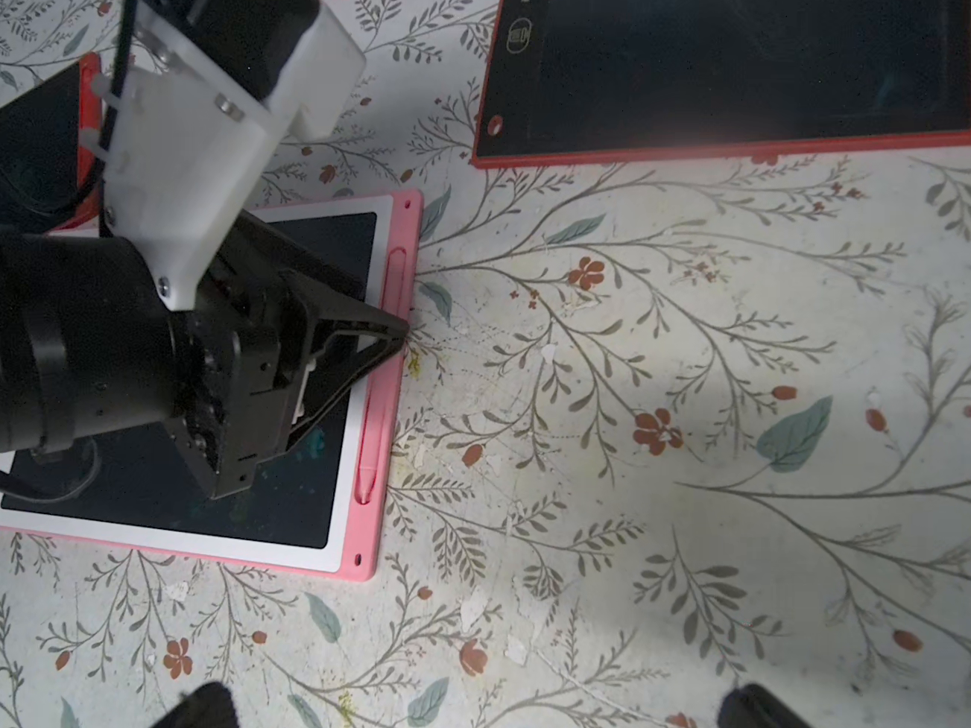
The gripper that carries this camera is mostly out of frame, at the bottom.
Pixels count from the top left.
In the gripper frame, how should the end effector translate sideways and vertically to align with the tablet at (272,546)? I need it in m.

Move 0.104 m left and 0.067 m down.

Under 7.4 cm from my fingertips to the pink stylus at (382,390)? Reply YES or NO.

NO

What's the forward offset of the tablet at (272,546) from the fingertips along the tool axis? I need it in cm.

About 12.8 cm.

